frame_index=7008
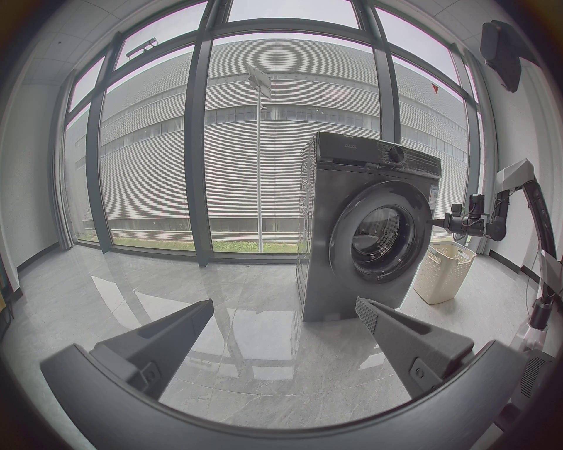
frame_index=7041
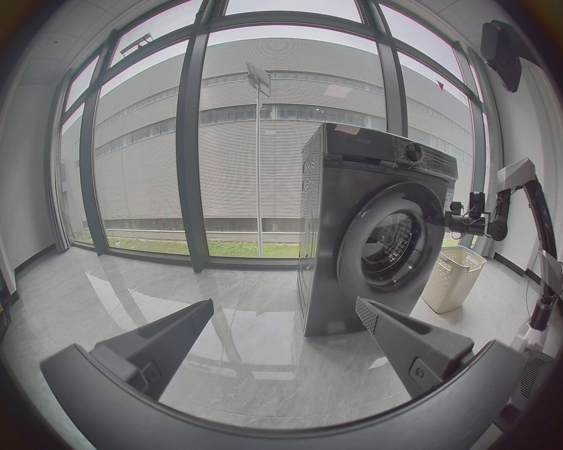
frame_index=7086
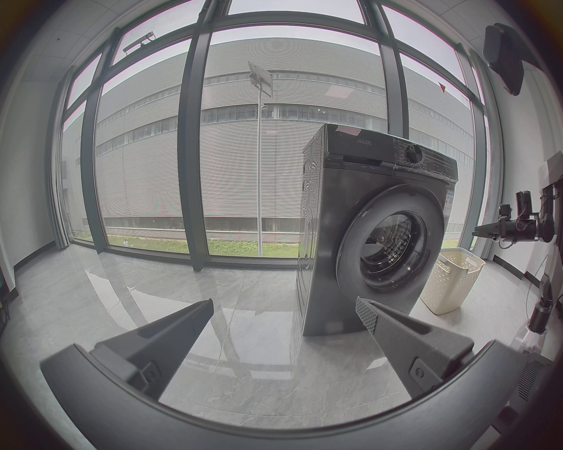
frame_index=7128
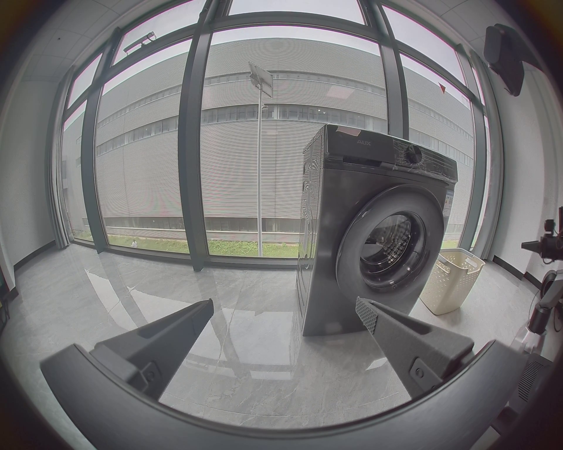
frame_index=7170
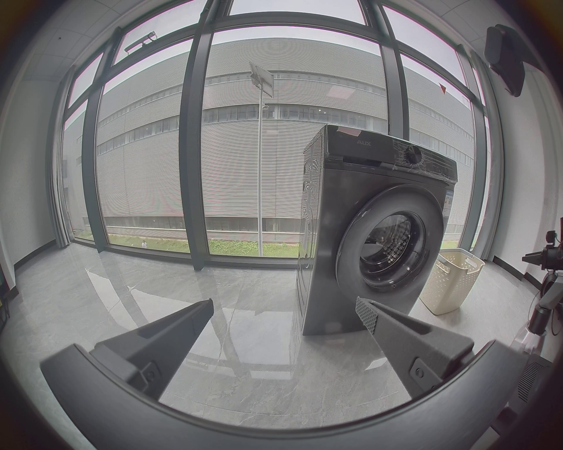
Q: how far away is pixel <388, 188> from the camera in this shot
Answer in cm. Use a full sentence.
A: The distance between the camera and pixel <388, 188> comes out to 38.4 centimeters.
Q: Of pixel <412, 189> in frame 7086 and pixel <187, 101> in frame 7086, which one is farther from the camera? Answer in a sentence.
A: Between pixel <187, 101> in frame 7086 and pixel <412, 189> in frame 7086, the one lying at greater depth is pixel <187, 101> in frame 7086.
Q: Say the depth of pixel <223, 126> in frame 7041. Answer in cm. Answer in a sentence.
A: Looking through the camera, pixel <223, 126> in frame 7041 is about 88.8 centimeters away.
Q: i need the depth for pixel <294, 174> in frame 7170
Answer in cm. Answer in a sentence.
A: From where the picture was taken, pixel <294, 174> in frame 7170 is about 100.4 centimeters away.
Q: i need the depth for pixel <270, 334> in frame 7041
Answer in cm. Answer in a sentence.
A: Relative to the camera, pixel <270, 334> in frame 7041 sits at a depth of 61.7 centimeters.
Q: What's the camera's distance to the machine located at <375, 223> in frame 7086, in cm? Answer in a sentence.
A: The machine located at <375, 223> in frame 7086 has a depth from the camera of 39.2 centimeters.
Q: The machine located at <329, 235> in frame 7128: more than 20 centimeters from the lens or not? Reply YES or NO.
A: YES.
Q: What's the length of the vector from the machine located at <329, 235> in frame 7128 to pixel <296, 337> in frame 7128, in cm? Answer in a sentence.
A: Taking depth into account, the machine located at <329, 235> in frame 7128 and pixel <296, 337> in frame 7128 are 52.2 centimeters apart.
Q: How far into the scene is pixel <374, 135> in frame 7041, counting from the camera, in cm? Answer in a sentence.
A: Looking through the camera, pixel <374, 135> in frame 7041 is about 34.0 centimeters away.
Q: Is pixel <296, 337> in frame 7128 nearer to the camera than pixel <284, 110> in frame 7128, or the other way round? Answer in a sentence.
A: Comparing how far pixel <284, 110> in frame 7128 and pixel <296, 337> in frame 7128 are from the camera, the nearer is pixel <296, 337> in frame 7128.
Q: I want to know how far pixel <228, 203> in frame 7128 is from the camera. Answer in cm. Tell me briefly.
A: Pixel <228, 203> in frame 7128 sits 106.5 centimeters from the camera.
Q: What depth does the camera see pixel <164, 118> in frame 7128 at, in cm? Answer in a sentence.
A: Seen from the camera, pixel <164, 118> in frame 7128 lies at a depth of 83.2 centimeters.
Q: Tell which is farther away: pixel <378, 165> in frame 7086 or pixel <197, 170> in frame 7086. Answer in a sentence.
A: When pixel <378, 165> in frame 7086 and pixel <197, 170> in frame 7086 are compared by camera distance, the farther is pixel <197, 170> in frame 7086.
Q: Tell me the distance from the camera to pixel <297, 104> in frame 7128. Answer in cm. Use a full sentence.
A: The distance between the camera and pixel <297, 104> in frame 7128 comes out to 84.9 centimeters.
